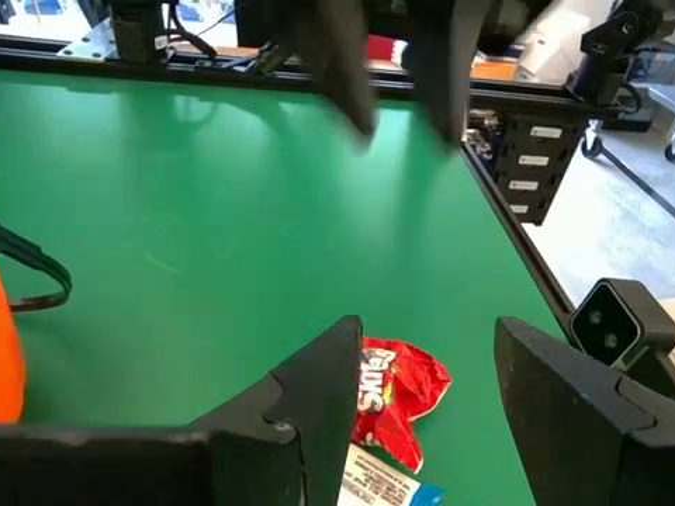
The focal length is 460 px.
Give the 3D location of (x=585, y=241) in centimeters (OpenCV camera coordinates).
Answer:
(103.1, -5.0, 181.0)

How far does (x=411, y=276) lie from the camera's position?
1.059 ft

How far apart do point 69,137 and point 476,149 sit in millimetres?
491

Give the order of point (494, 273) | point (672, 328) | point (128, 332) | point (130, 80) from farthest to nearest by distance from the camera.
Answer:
point (130, 80) → point (494, 273) → point (128, 332) → point (672, 328)

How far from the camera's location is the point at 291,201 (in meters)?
0.38

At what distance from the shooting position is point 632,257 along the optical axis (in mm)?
1748

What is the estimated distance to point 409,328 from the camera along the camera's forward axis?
284 millimetres

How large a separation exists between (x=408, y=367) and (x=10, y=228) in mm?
288

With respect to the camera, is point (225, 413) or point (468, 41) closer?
point (225, 413)

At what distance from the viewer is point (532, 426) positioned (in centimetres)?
8.0

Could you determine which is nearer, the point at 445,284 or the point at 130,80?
the point at 445,284

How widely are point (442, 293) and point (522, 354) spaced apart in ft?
0.76

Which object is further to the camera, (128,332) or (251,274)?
(251,274)

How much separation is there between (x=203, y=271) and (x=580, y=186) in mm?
2317

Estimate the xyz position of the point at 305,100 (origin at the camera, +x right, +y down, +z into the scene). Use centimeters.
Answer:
(-3.7, -18.4, 55.6)

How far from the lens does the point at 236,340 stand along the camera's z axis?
0.27 m

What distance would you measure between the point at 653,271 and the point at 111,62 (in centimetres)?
190.4

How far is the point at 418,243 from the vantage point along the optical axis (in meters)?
0.35

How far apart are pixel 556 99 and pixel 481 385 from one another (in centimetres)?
51.0

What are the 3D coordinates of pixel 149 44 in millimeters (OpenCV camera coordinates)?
(-216, -241, 544)

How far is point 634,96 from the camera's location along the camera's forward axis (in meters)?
0.62

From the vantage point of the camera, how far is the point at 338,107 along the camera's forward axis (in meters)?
0.17

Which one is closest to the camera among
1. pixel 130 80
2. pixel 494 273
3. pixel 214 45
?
pixel 494 273
